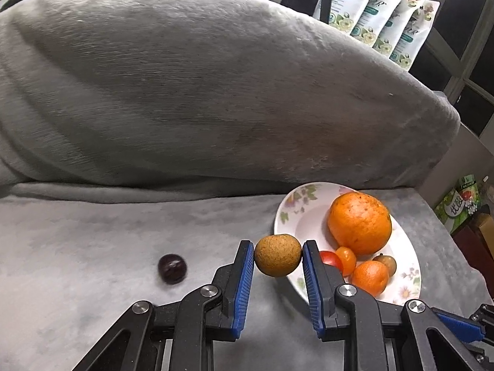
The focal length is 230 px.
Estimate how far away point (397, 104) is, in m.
0.25
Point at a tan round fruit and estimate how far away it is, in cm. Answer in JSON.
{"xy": [277, 254], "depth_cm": 12.1}
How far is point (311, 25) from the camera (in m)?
0.15
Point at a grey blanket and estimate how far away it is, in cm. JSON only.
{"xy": [199, 87], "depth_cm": 14.3}
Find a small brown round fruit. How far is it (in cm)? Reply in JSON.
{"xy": [385, 259], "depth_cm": 22.0}
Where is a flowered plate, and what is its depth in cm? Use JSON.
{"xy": [302, 212], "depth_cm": 24.2}
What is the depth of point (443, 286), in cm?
24.9
